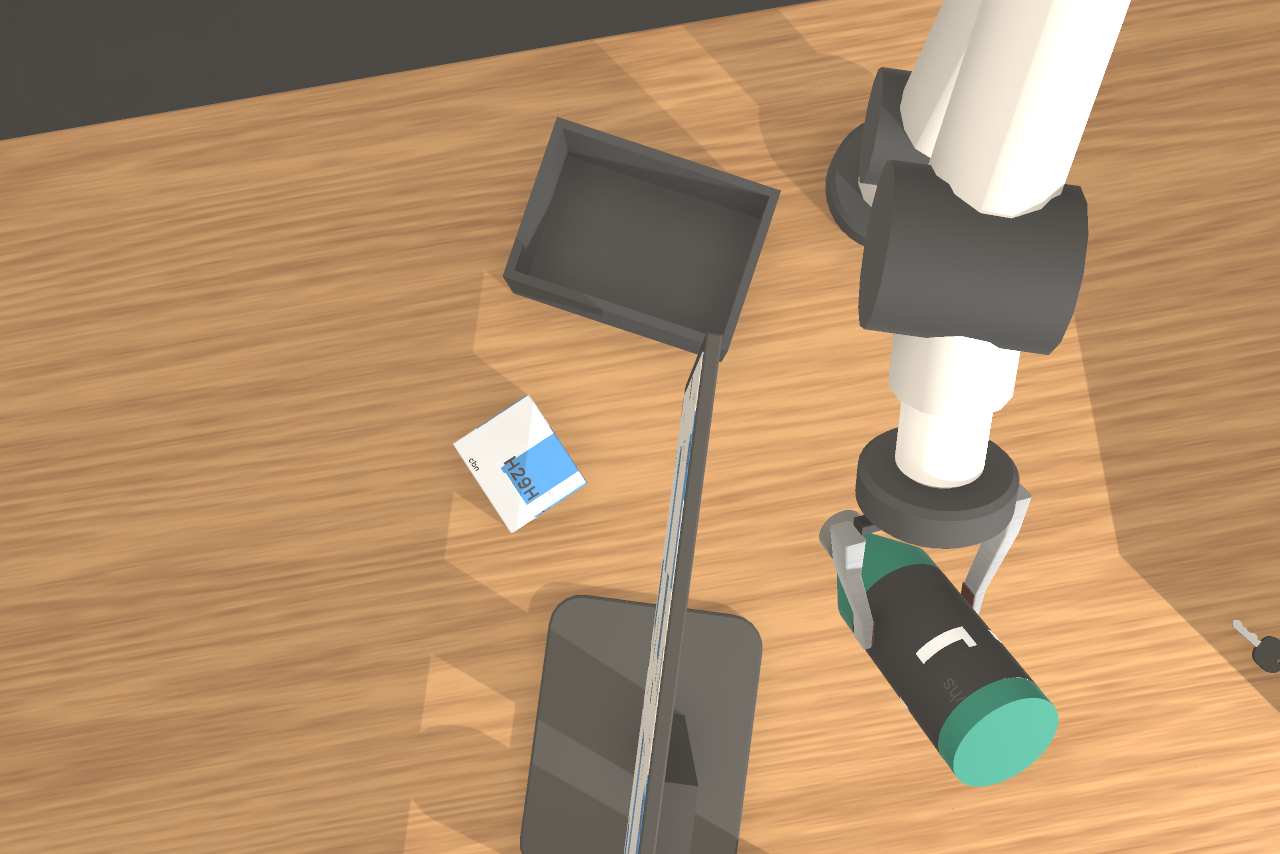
please estimate depth for the bin @ (639, 238)
Roughly is fine.
Answer: approx. 1.13m
By what amount is the key @ (1262, 648) deeper than the bottle @ (947, 664)? Roughly is fine.
Answer: approx. 0.38m
What's the 3D distance the bin @ (639, 238) to the box @ (520, 463)? Roughly is fine.
Answer: approx. 0.21m
For this image, determine the depth of the box @ (520, 463). Roughly is fine.
Answer: approx. 1.09m
I want to know how far the surface at (849, 216) is from the camera. Roughly is fine.
Answer: approx. 1.09m
Report the depth value at the surface at (603, 504). Roughly is fine.
Answer: approx. 1.12m
Please report the distance between the lens and the surface at (610, 237). Roughly is fine.
Answer: approx. 1.13m
what is distance of the surface at (565, 606) to the camera
Roughly is fine.
Answer: approx. 1.10m
